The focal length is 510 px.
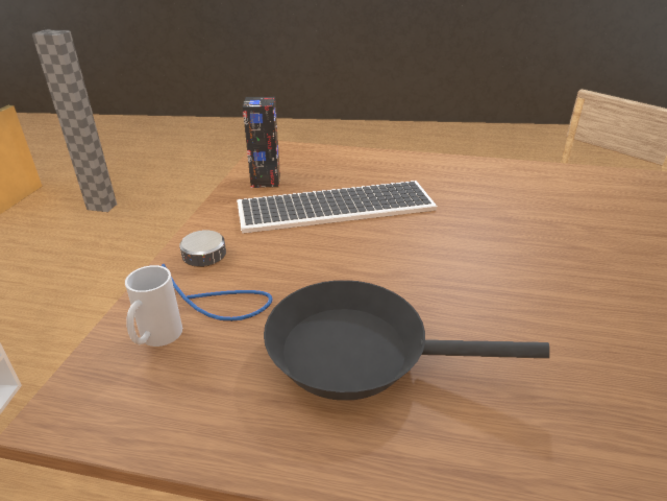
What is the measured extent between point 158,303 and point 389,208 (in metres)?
0.559

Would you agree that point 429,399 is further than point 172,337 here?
No

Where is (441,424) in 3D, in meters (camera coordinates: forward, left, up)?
(0.671, -0.142, -0.229)

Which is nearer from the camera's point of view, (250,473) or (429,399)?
(250,473)

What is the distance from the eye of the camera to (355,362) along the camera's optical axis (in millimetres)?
756

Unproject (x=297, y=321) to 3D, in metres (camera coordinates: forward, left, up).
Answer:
(0.827, 0.059, -0.116)

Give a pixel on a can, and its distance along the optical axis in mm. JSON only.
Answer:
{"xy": [202, 248], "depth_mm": 954}

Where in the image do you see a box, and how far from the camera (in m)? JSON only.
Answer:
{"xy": [262, 141], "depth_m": 1.174}

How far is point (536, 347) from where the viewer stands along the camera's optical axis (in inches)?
27.11

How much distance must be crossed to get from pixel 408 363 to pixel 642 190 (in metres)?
0.863

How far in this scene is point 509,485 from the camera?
1.966 ft

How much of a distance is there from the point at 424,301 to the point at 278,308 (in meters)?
0.257

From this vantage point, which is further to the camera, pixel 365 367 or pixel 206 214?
pixel 206 214

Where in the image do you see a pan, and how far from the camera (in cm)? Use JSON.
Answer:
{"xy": [361, 339], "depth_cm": 79.7}

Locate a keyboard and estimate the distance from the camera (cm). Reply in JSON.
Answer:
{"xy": [332, 206], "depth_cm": 112.8}

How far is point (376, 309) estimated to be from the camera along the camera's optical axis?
2.765 feet

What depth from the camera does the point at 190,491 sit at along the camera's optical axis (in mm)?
608

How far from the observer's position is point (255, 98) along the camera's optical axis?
1.173 meters

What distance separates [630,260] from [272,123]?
79.3cm

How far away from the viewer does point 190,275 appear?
945 mm

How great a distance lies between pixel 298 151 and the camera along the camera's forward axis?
1.422 metres
